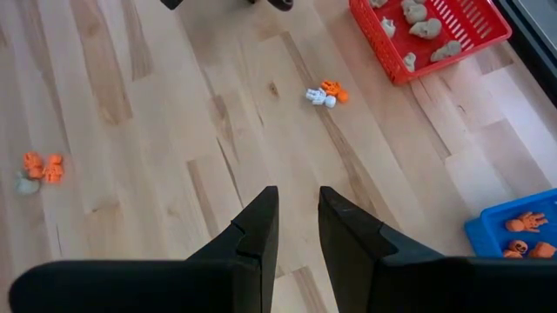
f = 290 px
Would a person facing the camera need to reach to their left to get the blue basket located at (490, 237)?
yes

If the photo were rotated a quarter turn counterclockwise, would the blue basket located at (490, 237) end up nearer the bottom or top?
top

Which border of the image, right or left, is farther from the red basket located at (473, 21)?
left

